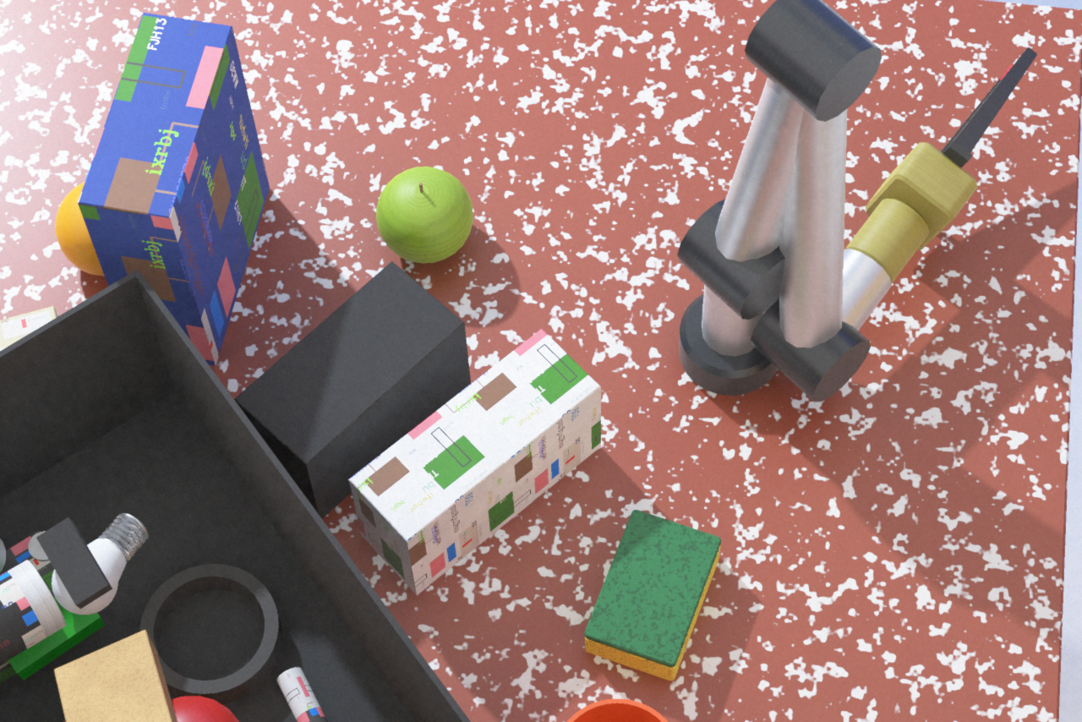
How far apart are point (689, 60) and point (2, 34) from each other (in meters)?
0.545

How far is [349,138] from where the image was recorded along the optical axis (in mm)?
1838

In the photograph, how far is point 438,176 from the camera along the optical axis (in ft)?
5.731

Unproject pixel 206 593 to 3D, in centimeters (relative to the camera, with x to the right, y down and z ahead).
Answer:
(-23.3, 16.2, 165.9)

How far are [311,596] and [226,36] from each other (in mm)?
391

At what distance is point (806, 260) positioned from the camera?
5.190 feet

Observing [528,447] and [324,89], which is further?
[324,89]

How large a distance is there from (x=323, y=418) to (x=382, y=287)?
109 mm

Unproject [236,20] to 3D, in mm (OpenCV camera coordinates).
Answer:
(-242, -271, 1893)

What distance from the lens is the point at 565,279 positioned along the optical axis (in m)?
1.775

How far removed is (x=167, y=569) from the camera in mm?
1668

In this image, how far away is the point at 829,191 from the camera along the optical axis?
5.034 feet

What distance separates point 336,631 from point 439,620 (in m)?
0.072

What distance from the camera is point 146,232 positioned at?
1.587m

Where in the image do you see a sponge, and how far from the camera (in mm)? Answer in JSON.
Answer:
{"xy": [653, 594], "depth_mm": 1620}

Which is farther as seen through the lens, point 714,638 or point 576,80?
point 576,80

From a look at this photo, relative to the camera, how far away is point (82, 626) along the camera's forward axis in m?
1.587
